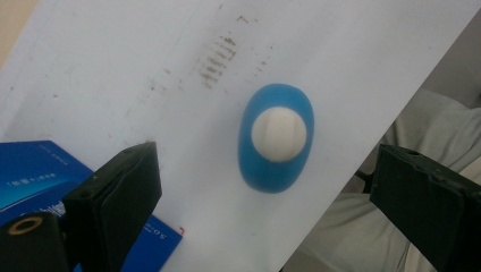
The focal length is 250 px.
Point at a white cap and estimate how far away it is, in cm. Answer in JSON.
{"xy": [278, 133], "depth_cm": 14.1}
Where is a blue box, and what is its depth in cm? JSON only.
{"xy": [34, 175], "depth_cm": 28.2}
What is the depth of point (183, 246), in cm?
35.5
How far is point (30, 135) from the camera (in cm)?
36.5
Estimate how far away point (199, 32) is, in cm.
33.4
